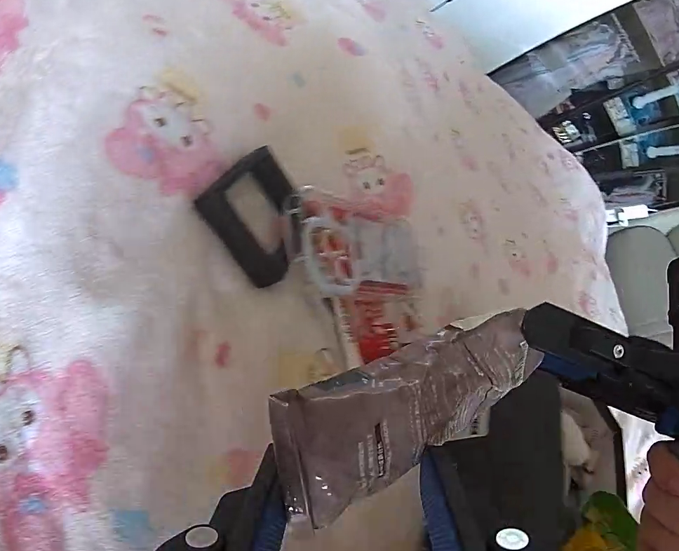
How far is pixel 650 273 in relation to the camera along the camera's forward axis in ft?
3.805

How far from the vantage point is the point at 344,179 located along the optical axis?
0.340m

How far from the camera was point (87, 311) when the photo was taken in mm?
156

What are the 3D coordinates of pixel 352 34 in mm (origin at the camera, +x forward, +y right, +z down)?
(427, 12, -269)

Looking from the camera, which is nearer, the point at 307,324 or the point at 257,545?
the point at 257,545

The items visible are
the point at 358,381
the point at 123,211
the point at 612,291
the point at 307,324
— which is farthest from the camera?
the point at 612,291

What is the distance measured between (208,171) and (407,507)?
245mm

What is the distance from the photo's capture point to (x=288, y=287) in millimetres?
251

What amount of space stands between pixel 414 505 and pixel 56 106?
0.323 metres

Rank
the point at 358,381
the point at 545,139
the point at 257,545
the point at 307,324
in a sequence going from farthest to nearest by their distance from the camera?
the point at 545,139, the point at 307,324, the point at 358,381, the point at 257,545

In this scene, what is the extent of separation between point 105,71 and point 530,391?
348 millimetres

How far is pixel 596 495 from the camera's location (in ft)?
1.310

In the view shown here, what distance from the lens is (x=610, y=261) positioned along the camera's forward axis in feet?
4.212

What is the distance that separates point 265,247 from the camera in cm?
24.5

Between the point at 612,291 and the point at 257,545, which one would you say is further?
the point at 612,291

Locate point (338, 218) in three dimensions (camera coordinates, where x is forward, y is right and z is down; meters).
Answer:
(0.311, -0.001, -0.041)

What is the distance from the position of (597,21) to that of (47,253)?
7.012 feet

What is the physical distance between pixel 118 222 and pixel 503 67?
197.1cm

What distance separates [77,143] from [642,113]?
2251 millimetres

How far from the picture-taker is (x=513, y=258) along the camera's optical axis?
62.2 centimetres

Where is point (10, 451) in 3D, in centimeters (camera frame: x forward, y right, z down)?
(11.2, -11.9, 5.6)

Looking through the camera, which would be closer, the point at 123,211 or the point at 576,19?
the point at 123,211

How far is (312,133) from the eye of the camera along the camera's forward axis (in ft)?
1.088
